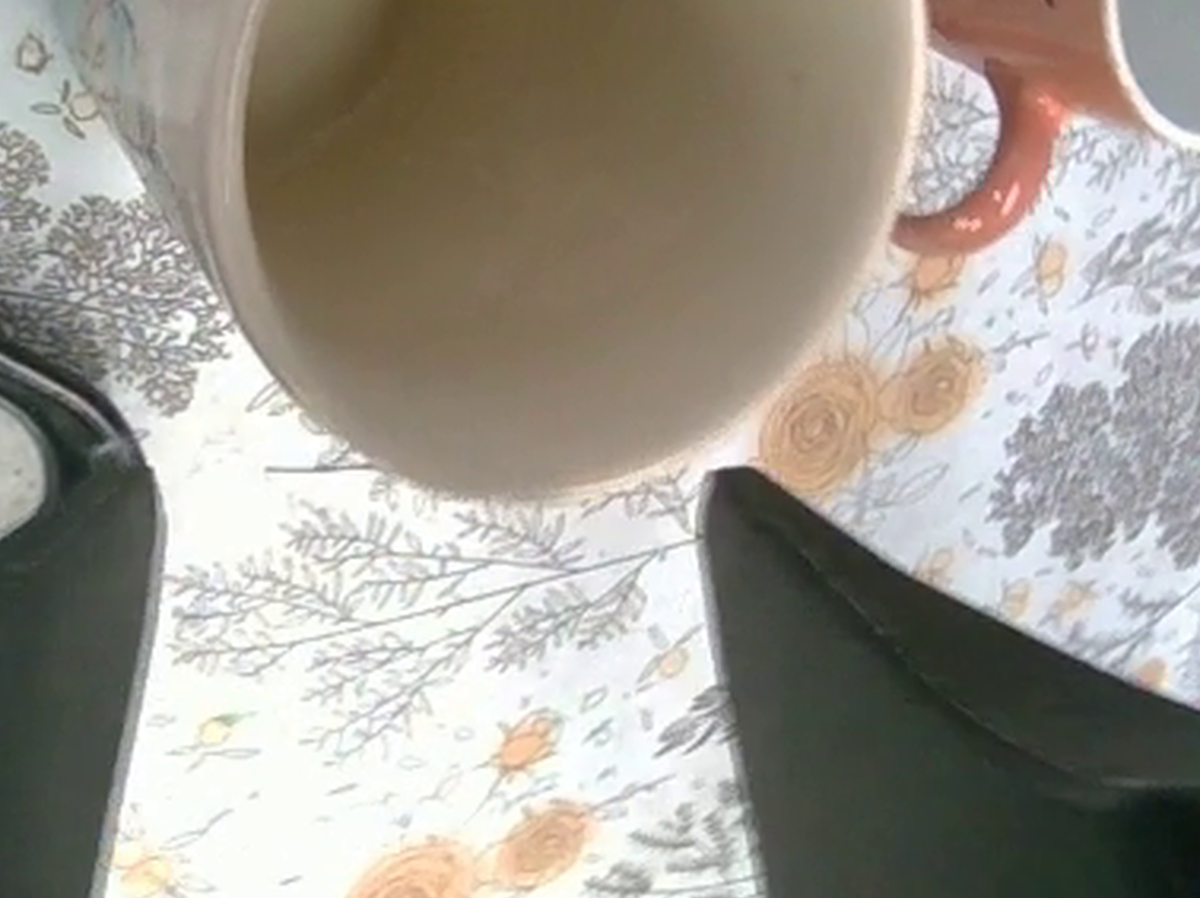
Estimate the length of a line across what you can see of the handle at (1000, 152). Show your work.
Real size ≈ 3.7 cm
Edges: (941, 253), (1039, 87)
Size in pixels = √((1039 − 941)² + (253 − 87)²) = 193 px
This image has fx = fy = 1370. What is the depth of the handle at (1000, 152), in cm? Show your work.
Depth = focal length × real size / size in pixels = 1370 × 3.7 / 193 = 26.3 cm
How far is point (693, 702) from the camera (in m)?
0.40
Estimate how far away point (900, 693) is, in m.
0.09
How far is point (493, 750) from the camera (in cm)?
36.7
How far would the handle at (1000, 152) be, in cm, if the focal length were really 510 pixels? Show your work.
Depth = focal length × real size / size in pixels = 510 × 3.7 / 193 = 9.8 cm
